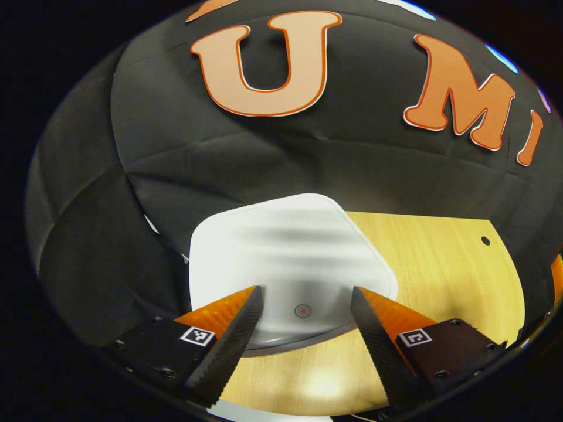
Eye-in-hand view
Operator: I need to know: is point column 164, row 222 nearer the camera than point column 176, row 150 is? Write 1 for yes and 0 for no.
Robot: 0
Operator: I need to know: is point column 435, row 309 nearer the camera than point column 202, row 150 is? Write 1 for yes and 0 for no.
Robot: 1
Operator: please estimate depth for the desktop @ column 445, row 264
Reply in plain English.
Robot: I'd say 16.3 inches.
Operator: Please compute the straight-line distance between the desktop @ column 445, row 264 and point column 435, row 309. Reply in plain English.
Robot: 7.6 inches or so.
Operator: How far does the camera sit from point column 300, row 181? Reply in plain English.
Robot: Maybe 22.4 inches.
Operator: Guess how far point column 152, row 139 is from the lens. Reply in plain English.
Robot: I'd say 18.0 inches.
